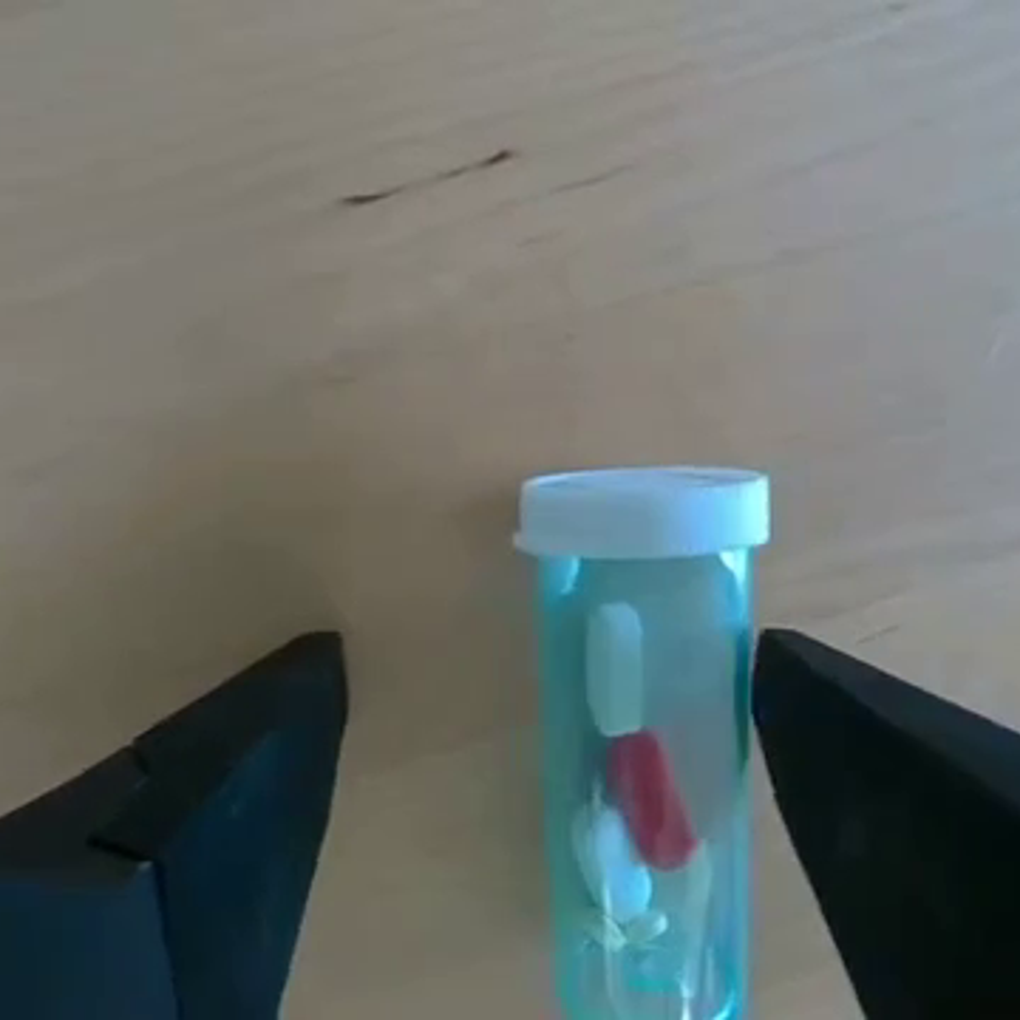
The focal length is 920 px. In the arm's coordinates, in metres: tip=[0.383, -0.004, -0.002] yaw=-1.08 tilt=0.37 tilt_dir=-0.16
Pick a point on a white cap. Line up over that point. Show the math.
White cap: at (627, 511)
Spot straight below the gripper: (540, 678)
Offset right in the picture ≈ 0.004 m
Offset up in the picture ≈ 0.020 m
Picture right, in the arm's axes = (cos(yaw), sin(yaw)) = (cos(-1.08), sin(-1.08)) = (0.471, -0.882)
Picture up, in the arm's axes = (-sin(yaw), cos(yaw)) = (0.882, 0.471)
Move = offset right × picture right + offset up × picture up = 0.004 × (0.471, -0.882) + 0.020 × (0.882, 0.471) = (0.020, 0.006) m
New position = tip + move = (0.383, -0.004) + (0.020, 0.006) = (0.403, 0.002) m
Distance to move = √(0.020² + 0.006²) = 0.021 m
Lined up before moving (within 0.02 m)? 0.021 ≥ 0.02, so no
